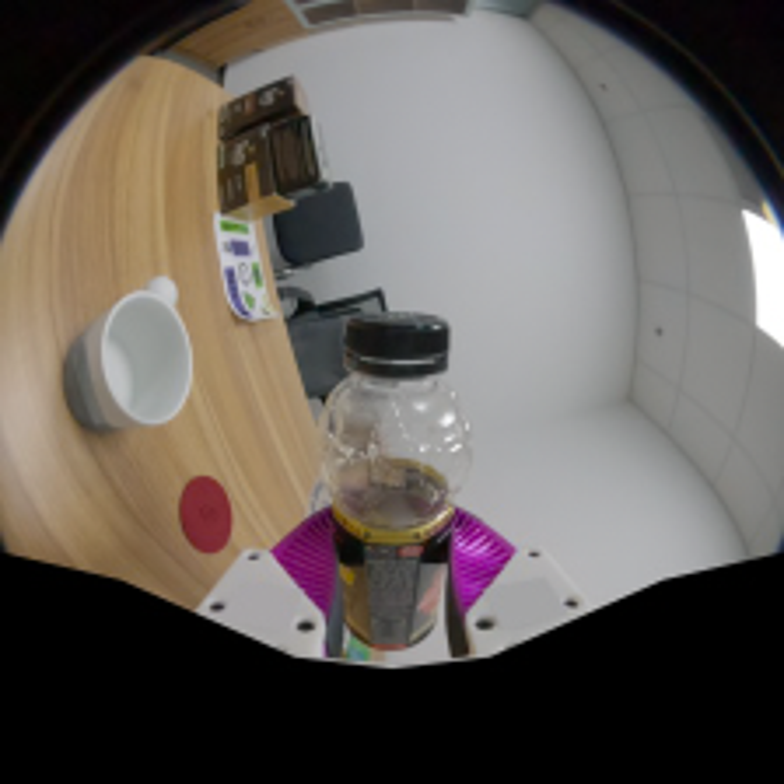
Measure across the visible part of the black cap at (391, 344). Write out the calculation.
True span ≈ 3.2 cm
Endpoints: (348, 344), (446, 344)
Span in the image = 446 - 348 = 98 px
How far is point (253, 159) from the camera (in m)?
0.32
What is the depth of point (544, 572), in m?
0.08
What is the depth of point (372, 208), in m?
1.38
